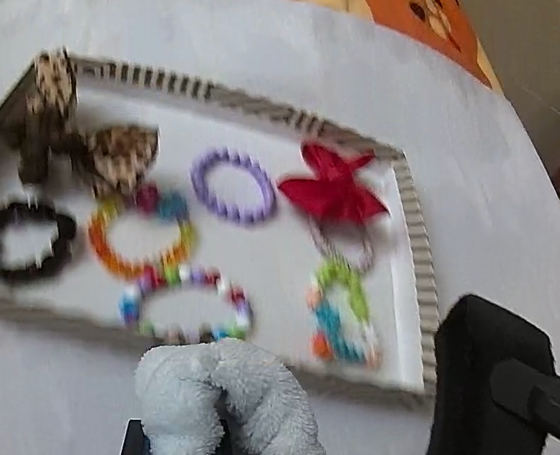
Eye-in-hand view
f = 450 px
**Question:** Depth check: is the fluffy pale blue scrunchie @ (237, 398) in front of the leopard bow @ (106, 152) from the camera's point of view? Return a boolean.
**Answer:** True

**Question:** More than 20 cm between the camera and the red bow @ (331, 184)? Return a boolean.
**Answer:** True

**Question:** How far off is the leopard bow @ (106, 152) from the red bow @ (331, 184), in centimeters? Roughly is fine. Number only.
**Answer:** 17

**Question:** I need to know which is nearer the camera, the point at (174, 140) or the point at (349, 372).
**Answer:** point at (349, 372)

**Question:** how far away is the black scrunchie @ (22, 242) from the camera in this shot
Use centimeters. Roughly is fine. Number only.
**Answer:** 25

